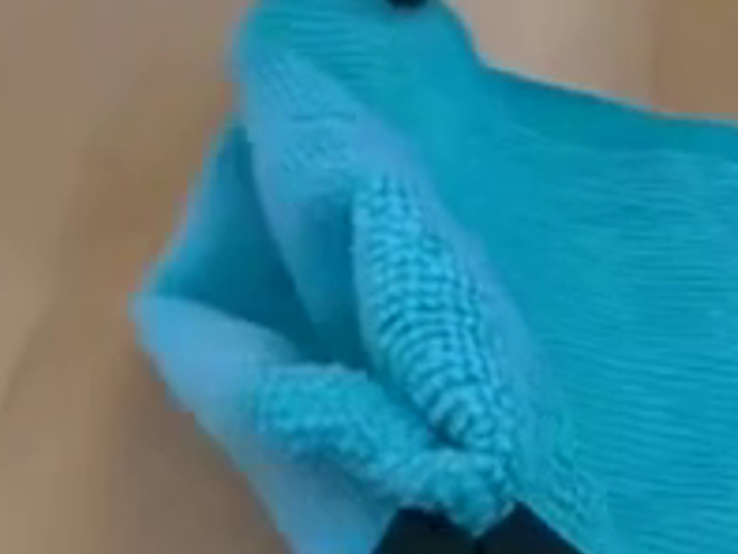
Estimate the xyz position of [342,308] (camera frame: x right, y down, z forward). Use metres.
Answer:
(-0.003, 0.004, 0.142)

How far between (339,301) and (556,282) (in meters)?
0.054

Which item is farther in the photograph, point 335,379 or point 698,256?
point 698,256

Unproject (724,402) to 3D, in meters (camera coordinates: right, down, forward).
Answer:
(0.051, 0.018, 0.174)

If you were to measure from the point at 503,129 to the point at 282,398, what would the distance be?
9.7cm

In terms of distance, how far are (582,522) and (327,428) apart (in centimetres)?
5.1

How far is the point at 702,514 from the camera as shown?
161 millimetres

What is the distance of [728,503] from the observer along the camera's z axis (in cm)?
16.3

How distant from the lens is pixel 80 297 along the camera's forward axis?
7.21 inches

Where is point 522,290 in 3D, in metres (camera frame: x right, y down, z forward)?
(0.023, 0.002, 0.184)

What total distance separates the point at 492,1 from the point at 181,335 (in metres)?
0.124

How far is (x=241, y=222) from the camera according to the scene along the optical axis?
0.565 ft

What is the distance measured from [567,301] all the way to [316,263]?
53 millimetres

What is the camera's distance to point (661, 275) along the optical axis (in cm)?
19.0

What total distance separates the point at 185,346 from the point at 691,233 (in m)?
0.089

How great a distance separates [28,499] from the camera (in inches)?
6.19

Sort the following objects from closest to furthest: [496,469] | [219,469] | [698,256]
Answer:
[496,469]
[219,469]
[698,256]

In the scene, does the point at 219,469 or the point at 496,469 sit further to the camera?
the point at 219,469

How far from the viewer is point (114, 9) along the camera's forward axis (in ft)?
0.773

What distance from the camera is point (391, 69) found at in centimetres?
18.5

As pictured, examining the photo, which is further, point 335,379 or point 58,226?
point 58,226

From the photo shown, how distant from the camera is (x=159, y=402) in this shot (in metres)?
0.170

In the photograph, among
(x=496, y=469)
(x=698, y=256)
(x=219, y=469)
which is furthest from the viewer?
(x=698, y=256)
